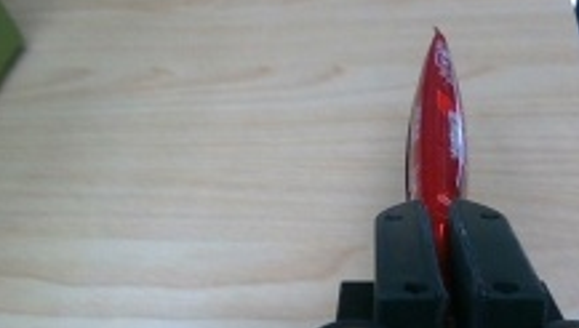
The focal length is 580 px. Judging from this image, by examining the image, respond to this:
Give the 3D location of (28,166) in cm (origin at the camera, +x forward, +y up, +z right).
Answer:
(25.1, -0.2, -10.3)

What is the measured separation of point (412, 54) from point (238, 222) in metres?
0.114

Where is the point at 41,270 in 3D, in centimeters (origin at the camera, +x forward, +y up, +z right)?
(21.2, -3.8, -8.5)

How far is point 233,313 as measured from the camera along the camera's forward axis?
186 millimetres

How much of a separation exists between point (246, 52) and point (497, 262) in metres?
0.217

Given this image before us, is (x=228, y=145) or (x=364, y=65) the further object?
(x=364, y=65)

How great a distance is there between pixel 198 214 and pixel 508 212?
0.365ft

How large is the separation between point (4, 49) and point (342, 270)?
0.199 metres

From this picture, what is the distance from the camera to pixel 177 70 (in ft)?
0.919

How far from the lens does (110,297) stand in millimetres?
199

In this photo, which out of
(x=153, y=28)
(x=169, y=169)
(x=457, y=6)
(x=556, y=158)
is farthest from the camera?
(x=153, y=28)

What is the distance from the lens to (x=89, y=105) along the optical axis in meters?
0.272

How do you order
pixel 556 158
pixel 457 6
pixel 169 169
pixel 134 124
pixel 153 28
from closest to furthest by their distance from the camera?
pixel 556 158 < pixel 169 169 < pixel 134 124 < pixel 457 6 < pixel 153 28

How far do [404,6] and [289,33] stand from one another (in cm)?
5.8

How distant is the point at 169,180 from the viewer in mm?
232

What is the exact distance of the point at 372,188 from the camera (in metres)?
0.212

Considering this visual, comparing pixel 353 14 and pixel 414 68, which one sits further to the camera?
pixel 353 14

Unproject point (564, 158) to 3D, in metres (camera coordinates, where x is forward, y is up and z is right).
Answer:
(0.206, 0.003, 0.103)

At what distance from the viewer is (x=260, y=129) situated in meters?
0.244

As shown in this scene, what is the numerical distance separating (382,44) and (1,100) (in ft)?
0.569

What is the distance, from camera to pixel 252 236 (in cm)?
20.7

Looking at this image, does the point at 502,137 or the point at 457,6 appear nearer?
the point at 502,137

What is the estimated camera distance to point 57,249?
0.714 ft
